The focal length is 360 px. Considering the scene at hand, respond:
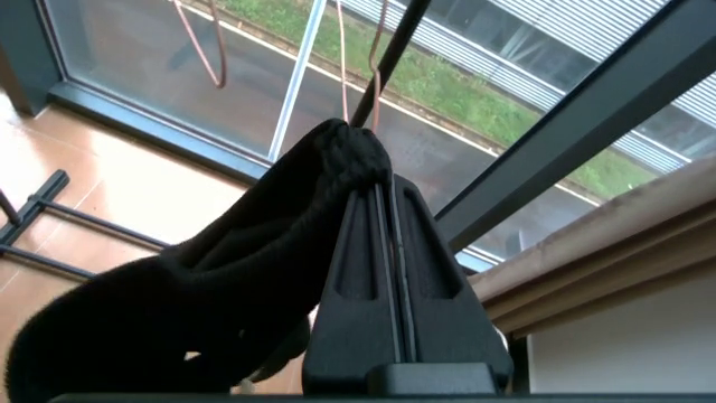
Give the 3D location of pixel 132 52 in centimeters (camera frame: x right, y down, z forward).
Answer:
(-72.8, -49.1, 117.9)

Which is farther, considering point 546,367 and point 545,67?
point 546,367

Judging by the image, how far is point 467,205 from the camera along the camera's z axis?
121.8cm

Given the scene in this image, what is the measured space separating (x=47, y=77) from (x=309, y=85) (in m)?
0.922

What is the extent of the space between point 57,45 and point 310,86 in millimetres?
876

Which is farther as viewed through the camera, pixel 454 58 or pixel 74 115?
pixel 74 115

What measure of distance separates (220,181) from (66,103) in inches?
23.51

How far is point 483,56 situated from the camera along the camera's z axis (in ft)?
3.026

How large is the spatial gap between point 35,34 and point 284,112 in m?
0.795

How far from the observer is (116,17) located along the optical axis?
42.92 inches

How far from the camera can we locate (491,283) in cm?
124.6

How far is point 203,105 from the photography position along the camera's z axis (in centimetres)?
129.9

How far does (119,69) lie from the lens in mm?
1253

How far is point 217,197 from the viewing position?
4.416 ft

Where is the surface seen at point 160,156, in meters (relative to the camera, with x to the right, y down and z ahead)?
(-0.726, -0.169, 1.351)

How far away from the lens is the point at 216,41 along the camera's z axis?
108.1 centimetres

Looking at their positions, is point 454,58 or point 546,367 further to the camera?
point 546,367

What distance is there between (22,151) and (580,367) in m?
1.985

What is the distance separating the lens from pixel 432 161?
4.103 feet

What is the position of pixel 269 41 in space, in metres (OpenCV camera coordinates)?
(-0.245, -0.460, 1.041)

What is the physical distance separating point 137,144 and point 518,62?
1.306 m
